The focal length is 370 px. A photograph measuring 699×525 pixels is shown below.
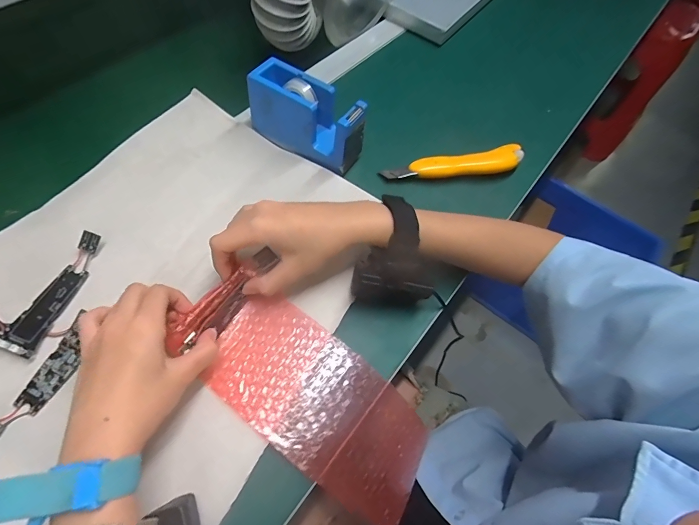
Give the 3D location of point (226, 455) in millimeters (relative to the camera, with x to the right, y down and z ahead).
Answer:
(-96, 150, 285)

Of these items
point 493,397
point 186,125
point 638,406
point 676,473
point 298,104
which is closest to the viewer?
point 676,473

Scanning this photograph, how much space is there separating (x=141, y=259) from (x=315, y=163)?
210 mm

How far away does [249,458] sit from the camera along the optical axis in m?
0.284

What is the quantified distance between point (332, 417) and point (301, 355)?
2.20 inches

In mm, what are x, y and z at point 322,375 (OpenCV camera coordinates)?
(-22, 95, 307)

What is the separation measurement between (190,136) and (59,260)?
190 millimetres

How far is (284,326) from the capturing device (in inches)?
12.82

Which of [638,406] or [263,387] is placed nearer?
[638,406]

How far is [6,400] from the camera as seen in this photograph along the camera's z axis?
0.288 metres

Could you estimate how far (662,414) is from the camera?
233mm

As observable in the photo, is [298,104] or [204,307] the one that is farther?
[298,104]

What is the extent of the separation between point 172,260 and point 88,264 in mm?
73

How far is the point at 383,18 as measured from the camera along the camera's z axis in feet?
1.927

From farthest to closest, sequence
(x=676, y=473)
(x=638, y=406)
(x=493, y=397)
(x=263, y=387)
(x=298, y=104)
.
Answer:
1. (x=493, y=397)
2. (x=298, y=104)
3. (x=263, y=387)
4. (x=638, y=406)
5. (x=676, y=473)

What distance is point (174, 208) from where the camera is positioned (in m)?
0.388

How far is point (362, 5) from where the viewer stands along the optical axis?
21.77 inches

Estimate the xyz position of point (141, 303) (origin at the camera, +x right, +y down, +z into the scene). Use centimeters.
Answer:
(-15.0, 2.9, 26.1)

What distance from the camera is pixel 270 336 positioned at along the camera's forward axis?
0.323 metres

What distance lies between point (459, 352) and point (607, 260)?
37.32 inches

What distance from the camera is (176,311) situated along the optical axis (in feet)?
0.985

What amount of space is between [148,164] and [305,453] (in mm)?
338
